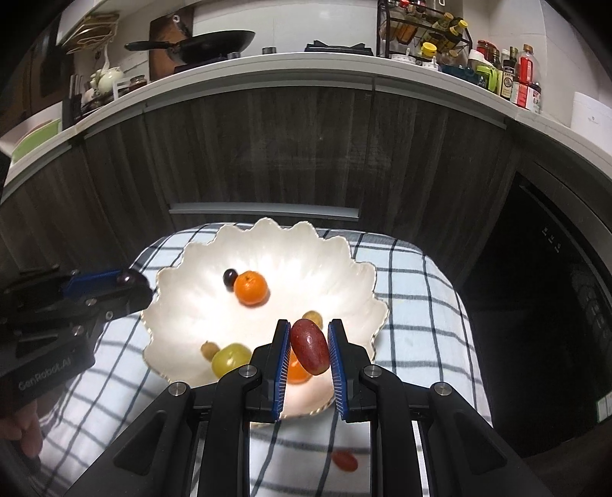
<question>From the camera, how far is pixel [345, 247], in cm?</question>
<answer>31.5 cm</answer>
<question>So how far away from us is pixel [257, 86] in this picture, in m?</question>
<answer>0.400 m</answer>
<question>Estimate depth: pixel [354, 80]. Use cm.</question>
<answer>37.5 cm</answer>
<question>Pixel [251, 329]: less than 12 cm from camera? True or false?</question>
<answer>false</answer>
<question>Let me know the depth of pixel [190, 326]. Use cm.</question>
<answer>27.7 cm</answer>
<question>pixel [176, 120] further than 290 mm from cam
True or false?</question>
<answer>true</answer>
